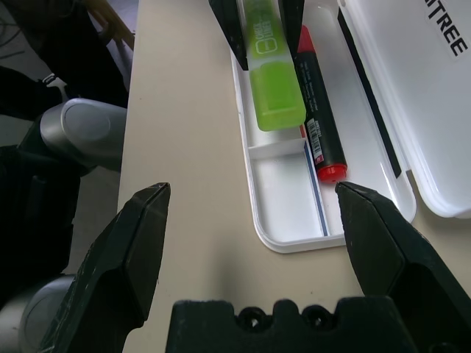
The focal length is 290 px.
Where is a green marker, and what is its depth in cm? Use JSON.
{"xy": [280, 109], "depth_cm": 15.1}
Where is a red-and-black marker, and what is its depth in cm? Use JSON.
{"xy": [321, 129], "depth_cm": 17.3}
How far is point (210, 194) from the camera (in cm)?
18.5
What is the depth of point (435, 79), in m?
0.14
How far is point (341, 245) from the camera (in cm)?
16.1
